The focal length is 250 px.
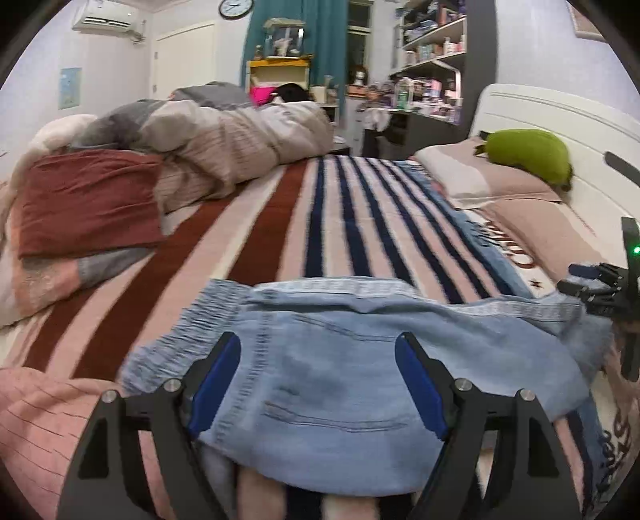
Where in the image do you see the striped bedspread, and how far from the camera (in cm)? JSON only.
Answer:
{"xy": [320, 220], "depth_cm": 49.7}

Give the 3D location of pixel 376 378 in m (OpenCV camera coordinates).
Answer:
(0.052, 0.096, 0.198)

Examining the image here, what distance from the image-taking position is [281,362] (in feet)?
0.594

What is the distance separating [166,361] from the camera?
0.153 meters

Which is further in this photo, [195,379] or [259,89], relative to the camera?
[259,89]

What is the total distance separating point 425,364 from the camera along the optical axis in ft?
0.285

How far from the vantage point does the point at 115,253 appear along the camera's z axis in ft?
0.967

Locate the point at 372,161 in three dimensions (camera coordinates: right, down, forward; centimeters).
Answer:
(25.6, -50.8, 105.4)

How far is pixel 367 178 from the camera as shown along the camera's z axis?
2.612 ft

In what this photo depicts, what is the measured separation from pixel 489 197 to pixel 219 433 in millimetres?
826

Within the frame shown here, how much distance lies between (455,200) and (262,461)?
76.8cm

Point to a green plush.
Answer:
(527, 154)

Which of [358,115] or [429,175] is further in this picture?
[358,115]

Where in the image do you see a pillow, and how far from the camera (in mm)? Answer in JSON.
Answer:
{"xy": [499, 180], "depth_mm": 590}

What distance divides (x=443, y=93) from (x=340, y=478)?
89.26 inches

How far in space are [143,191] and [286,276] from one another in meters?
0.308

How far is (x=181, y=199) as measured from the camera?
0.491m

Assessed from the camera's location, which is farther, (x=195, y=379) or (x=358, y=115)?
(x=358, y=115)

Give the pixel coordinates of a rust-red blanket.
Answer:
[88, 204]

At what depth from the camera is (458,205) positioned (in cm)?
63.2

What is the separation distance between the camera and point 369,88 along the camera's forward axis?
218.0 centimetres
